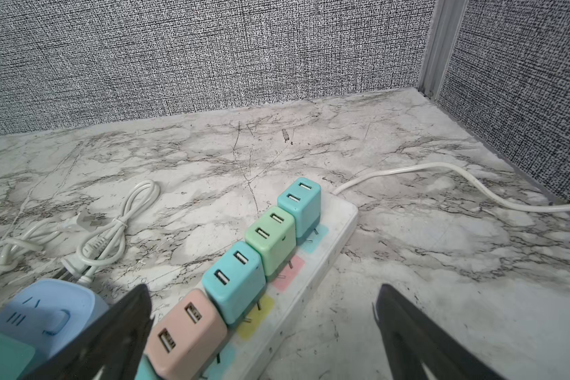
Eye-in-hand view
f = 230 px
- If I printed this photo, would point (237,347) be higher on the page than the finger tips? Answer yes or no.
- no
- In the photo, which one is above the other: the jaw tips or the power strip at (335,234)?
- the power strip at (335,234)
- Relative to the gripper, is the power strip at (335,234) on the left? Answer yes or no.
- no
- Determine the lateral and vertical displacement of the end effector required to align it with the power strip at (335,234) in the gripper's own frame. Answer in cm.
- right 6.7 cm and down 6.7 cm
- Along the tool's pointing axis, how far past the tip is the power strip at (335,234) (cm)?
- approximately 11.5 cm
